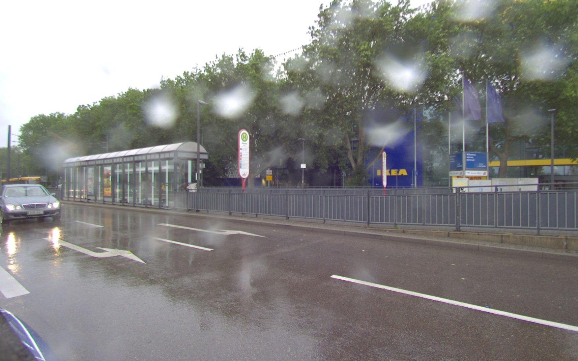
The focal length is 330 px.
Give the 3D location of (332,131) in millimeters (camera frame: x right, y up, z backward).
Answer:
(4114, 4556, -31329)

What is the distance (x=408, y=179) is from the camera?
57484mm

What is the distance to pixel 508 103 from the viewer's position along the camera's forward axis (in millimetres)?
36675

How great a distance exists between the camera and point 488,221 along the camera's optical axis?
680cm

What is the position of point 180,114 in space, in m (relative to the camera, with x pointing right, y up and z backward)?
(-15.52, 9.24, -46.90)

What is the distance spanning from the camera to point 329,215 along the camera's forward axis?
9427mm

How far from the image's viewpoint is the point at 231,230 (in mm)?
12089

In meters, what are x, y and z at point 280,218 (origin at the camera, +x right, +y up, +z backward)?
(-0.28, -1.22, -10.78)

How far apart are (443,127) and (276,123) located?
21837 millimetres

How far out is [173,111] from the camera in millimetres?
38951

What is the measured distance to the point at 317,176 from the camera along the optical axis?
60814 millimetres

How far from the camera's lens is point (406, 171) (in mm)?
57769

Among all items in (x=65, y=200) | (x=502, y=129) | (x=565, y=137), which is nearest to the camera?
(x=65, y=200)

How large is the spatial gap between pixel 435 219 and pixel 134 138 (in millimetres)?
54561

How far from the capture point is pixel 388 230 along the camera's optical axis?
807 centimetres

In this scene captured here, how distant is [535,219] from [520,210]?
0.28 m

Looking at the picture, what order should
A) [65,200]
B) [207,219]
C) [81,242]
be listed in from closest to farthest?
[81,242], [207,219], [65,200]

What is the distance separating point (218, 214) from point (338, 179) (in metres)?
55.6

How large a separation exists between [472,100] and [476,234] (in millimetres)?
26357

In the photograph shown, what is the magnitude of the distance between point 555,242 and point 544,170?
50.7m

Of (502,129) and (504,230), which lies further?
(502,129)

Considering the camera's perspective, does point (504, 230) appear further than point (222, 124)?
No

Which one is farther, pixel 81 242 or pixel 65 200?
pixel 65 200
